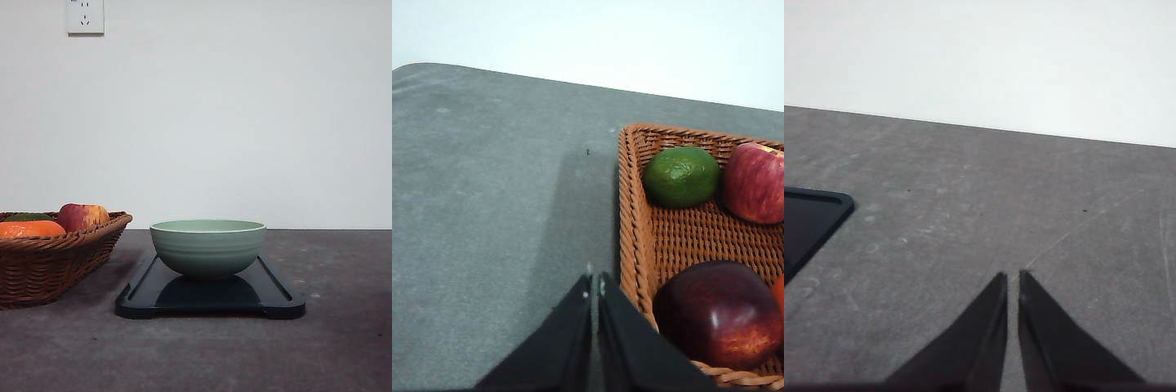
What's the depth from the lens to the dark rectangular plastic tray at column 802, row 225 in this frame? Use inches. 15.7 inches.
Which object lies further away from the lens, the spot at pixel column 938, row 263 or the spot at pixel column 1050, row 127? The spot at pixel column 1050, row 127.
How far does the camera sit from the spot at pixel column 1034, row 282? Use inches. 4.5 inches.
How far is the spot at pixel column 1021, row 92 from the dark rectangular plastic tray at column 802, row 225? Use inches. 17.8 inches.
